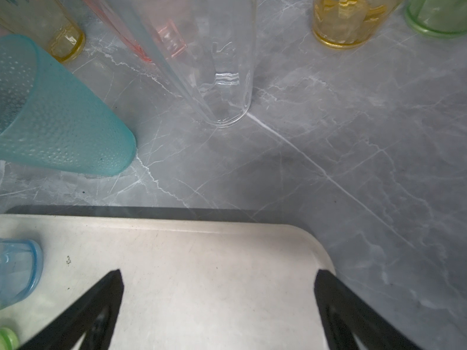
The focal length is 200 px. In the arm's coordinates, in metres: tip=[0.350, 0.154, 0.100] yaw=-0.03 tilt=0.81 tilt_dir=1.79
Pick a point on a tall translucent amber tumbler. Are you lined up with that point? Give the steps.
Tall translucent amber tumbler: pixel (348, 19)
Going straight down, the gripper lands at: (239, 259)
Error right in the picture ≈ 0.108 m
Error up in the picture ≈ 0.187 m
Picture right, in the arm's axes = (cos(yaw), sin(yaw)) = (cos(-0.03), sin(-0.03)) = (1.000, -0.030)
Picture up, in the arm's axes = (-sin(yaw), cos(yaw)) = (0.030, 1.000)
Move = error right * picture right + error up * picture up = 0.108 * (1.000, -0.030) + 0.187 * (0.030, 1.000) = (0.114, 0.184) m
Target = tip + move = (0.350, 0.154) + (0.114, 0.184) = (0.464, 0.338) m
Distance to move = sqrt(0.114^2 + 0.184^2) = 0.216 m
Lined up (within 0.02 m)? 0.216 >= 0.02, so no
